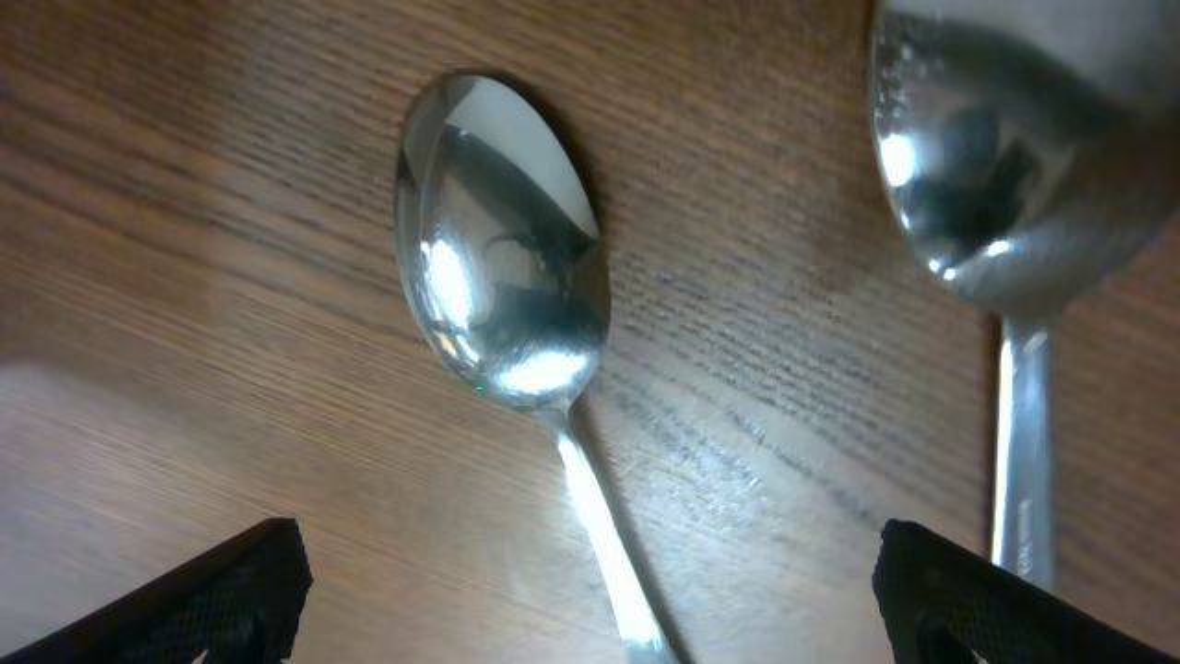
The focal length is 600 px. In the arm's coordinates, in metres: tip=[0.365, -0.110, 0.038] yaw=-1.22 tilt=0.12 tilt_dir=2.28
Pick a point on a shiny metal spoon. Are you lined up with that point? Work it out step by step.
Shiny metal spoon: pixel (1026, 89)
Spot straight below the gripper: (609, 389)
Error right in the picture ~ 0.066 m
Error up in the picture ~ 0.065 m
Picture right, in the arm's axes = (cos(yaw), sin(yaw)) = (cos(-1.22), sin(-1.22)) = (0.344, -0.939)
Picture up, in the arm's axes = (-sin(yaw), cos(yaw)) = (0.939, 0.344)
Move = error right * picture right + error up * picture up = 0.066 * (0.344, -0.939) + 0.065 * (0.939, 0.344) = (0.084, -0.040) m
New position = tip + move = (0.365, -0.110) + (0.084, -0.040) = (0.449, -0.150) m
Length of the move = sqrt(0.084**2 + (-0.040)**2) = 0.093 m
Lined up (within 0.02 m)? 0.093 >= 0.02, so no
